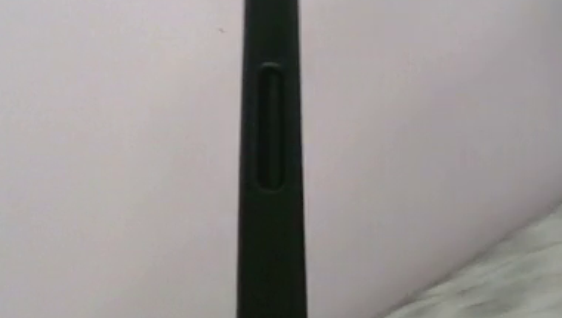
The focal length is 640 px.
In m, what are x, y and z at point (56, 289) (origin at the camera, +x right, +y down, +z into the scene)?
(-0.134, 0.078, 0.377)

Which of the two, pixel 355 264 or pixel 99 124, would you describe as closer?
pixel 99 124

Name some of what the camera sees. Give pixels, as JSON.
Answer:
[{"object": "thin dark phone", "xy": [274, 153]}]

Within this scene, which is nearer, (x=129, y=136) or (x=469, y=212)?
(x=129, y=136)

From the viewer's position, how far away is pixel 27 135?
32.4 cm

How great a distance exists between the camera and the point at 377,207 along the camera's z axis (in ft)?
1.320

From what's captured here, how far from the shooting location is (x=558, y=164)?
1.373 feet

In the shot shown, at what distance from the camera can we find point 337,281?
0.426 metres

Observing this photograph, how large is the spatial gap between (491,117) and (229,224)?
169mm

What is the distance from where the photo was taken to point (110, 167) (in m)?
0.345

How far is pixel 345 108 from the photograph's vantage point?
36.1 cm

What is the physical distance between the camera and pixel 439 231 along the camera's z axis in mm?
425

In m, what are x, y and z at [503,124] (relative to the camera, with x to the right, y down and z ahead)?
(0.135, -0.020, 0.393)

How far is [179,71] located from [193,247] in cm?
11.4

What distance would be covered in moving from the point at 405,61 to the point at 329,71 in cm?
4.4

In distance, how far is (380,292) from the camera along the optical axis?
0.439 m

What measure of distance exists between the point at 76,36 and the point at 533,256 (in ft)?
0.995

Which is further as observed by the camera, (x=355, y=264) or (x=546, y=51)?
(x=355, y=264)
